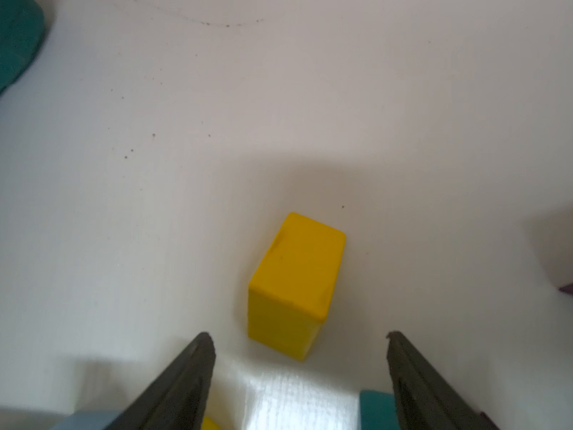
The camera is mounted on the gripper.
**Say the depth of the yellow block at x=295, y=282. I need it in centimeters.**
Looks like 8.7 centimeters.

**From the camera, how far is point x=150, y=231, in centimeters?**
About 12.8 centimeters from the camera.

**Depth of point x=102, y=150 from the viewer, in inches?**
Roughly 5.4 inches from the viewpoint.

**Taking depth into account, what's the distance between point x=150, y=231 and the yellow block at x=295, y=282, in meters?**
I'd say 0.085 meters.

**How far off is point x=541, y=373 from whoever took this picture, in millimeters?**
Looks like 97 millimeters.

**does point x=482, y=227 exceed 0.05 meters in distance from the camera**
Yes.

